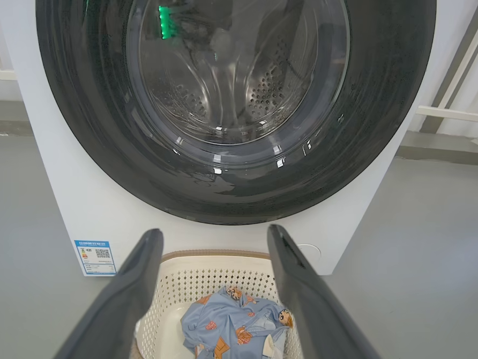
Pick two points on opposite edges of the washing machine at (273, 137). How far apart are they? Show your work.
Actual size ≈ 57.3 cm
Edges: (35, 137), (402, 137)
Size in pixels = 402 - 35 = 367 px
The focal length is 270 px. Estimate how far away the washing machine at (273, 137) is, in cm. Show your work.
Depth = focal length · actual size / size in pixels = 270 · 57.3 / 367 = 42.2 cm
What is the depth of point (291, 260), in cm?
9.1
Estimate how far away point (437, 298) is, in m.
0.621
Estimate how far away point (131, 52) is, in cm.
33.5
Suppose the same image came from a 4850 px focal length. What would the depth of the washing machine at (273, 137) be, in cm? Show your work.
Depth = focal length · actual size / size in pixels = 4850 · 57.3 / 367 = 757.2 cm
